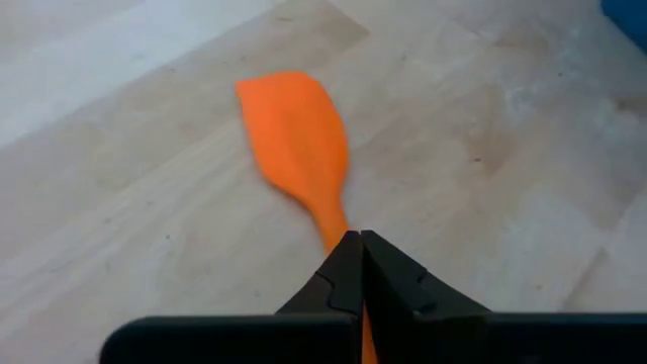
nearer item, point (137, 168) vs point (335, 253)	Point (335, 253)
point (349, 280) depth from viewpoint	7 centimetres
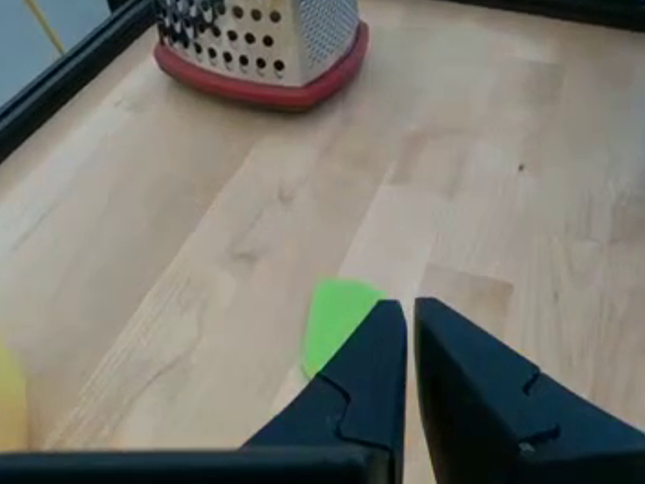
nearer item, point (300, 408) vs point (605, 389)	Point (300, 408)
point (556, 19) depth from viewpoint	48 centimetres
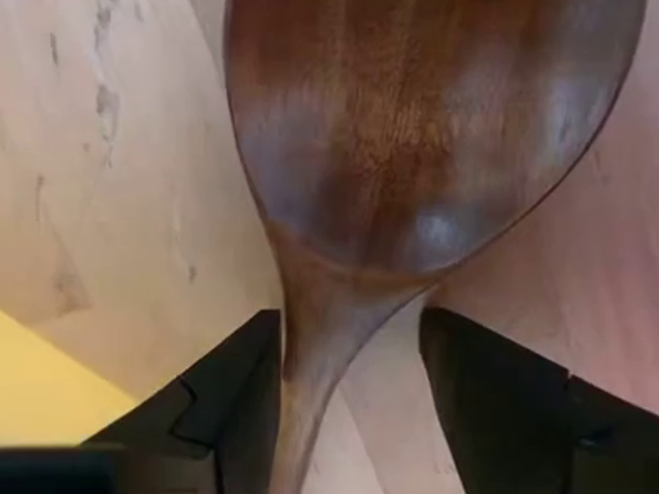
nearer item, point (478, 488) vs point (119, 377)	Point (478, 488)
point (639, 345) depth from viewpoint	11 centimetres
